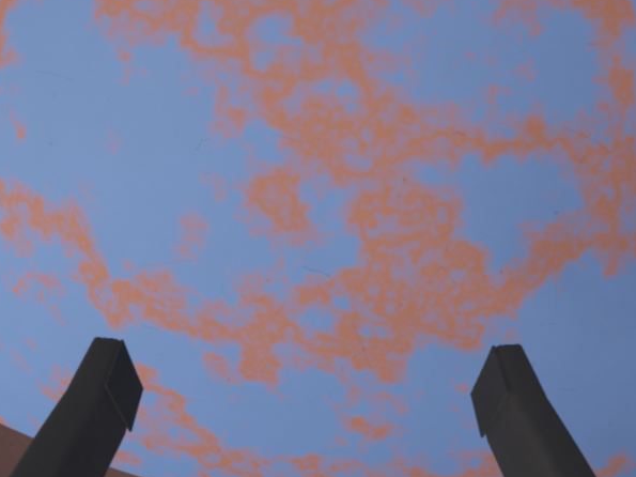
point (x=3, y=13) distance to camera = 8.0 inches
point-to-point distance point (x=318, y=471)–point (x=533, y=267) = 9.1 inches
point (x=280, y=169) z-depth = 9.0 inches
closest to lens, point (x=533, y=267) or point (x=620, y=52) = point (x=620, y=52)
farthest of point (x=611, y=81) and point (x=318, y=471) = point (x=318, y=471)
